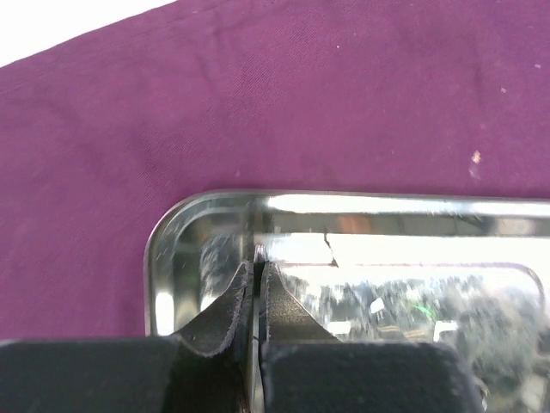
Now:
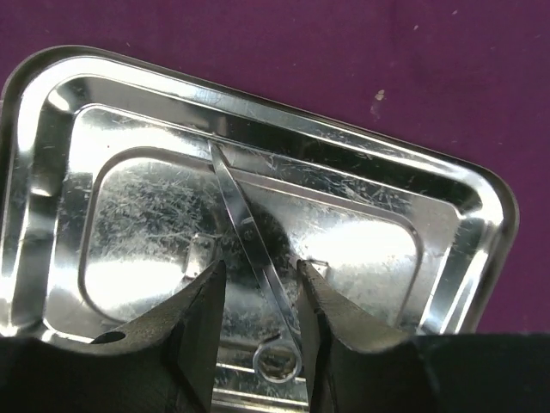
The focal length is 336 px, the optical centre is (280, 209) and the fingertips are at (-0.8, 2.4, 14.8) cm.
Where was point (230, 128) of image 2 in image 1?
[348, 225]
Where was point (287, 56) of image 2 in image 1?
[384, 146]
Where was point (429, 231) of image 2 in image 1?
[544, 268]
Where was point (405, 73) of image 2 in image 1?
[497, 130]
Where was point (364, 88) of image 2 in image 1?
[460, 154]
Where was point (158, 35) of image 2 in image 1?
[264, 159]
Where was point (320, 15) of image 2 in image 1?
[408, 101]
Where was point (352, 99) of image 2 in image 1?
[451, 168]
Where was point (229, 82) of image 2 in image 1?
[335, 184]
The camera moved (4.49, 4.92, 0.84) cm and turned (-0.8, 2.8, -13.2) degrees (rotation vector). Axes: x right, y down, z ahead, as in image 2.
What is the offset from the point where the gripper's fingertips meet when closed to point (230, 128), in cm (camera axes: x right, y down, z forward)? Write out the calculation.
In image 1: (348, 225)
Lens distortion: small
Without the rotation = (348, 225) rotated by (0.8, -2.8, 13.2) degrees = (326, 233)
Parallax in y = 233 − 128 = 105 px
Pixels from centre = 233 − 209 = 24 px
Depth = (focal length × move down − pixels from centre × move ahead) ÷ parallax = (336 × 4.92 − 24 × 0.84) ÷ 105 = (1653.12 − 20.16) ÷ 105 = 1632.96 ÷ 105 = 15.6 cm
Right of the camera = (x − centre x) × depth ÷ focal length = (230 − 280) × 15.6 ÷ 336 = -2.3 cm
Down from the camera = (y − centre y) × depth ÷ focal length = (128 − 209) × 15.6 ÷ 336 = -3.8 cm
Offset = (right, down, depth) − fingertips = (-2.3, -3.8, 15.6) − (-0.8, 2.4, 14.8) = (-1.5, -6.2, 0.8) cm
Would the fingertips close on that exact spot? no
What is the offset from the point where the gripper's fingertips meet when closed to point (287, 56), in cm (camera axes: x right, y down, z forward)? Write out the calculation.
In image 1: (384, 146)
Lens distortion: small
Without the rotation = (384, 146) rotated by (0.8, -2.8, 13.2) degrees = (379, 165)
Parallax in y = 165 − 56 = 109 px
Pixels from centre = 165 − 209 = -44 px
Depth = (focal length × move down − pixels from centre × move ahead) ÷ parallax = (336 × 4.92 − (-44) × 0.84) ÷ 109 = (1653.12 − (-36.96)) ÷ 109 = 1690.08 ÷ 109 = 15.5 cm
Right of the camera = (x − centre x) × depth ÷ focal length = (287 − 280) × 15.5 ÷ 336 = 0.3 cm
Down from the camera = (y − centre y) × depth ÷ focal length = (56 − 209) × 15.5 ÷ 336 = -7.1 cm
Offset = (right, down, depth) − fingertips = (0.3, -7.1, 15.5) − (-0.8, 2.4, 14.8) = (1.1, -9.5, 0.7) cm
Would the fingertips close on that exact spot? no
